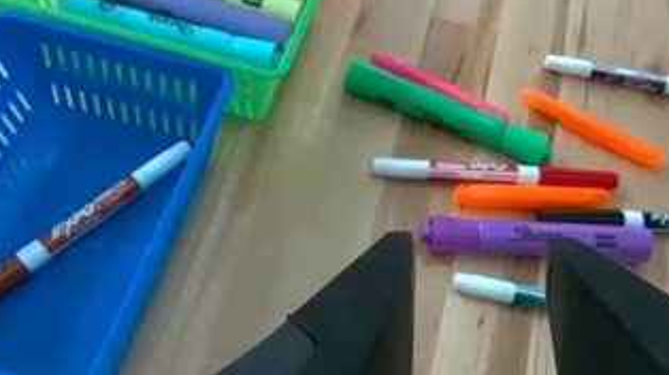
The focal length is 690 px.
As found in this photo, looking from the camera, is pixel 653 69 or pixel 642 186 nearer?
pixel 642 186

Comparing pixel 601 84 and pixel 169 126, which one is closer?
pixel 169 126

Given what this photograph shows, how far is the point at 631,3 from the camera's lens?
0.454 m

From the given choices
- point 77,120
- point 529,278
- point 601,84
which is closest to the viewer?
point 529,278

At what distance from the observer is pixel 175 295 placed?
0.331m

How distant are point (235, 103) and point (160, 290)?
0.100 m

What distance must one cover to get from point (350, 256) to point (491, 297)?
7.2 centimetres

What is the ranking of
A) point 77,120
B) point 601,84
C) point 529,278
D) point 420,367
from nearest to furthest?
point 420,367 < point 529,278 < point 77,120 < point 601,84

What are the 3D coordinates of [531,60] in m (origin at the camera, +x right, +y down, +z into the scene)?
(0.124, -0.080, 0.420)

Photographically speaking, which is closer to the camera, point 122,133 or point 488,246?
point 488,246

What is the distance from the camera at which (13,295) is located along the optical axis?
0.326m

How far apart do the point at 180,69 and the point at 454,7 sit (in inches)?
7.62

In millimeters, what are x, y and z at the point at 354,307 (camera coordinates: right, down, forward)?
(3, 13, 78)

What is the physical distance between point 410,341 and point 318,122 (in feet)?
0.976

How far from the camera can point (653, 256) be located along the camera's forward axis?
356 millimetres

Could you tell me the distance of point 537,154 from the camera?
0.372 meters

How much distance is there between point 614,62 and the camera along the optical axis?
0.425m

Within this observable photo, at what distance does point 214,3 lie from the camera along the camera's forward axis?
1.302 feet

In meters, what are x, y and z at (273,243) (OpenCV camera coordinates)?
(-0.028, 0.027, 0.347)

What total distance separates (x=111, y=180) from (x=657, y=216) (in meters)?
0.284

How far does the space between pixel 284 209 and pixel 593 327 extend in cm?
28.0

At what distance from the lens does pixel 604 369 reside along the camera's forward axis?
7.9 centimetres

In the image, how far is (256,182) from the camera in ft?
1.193
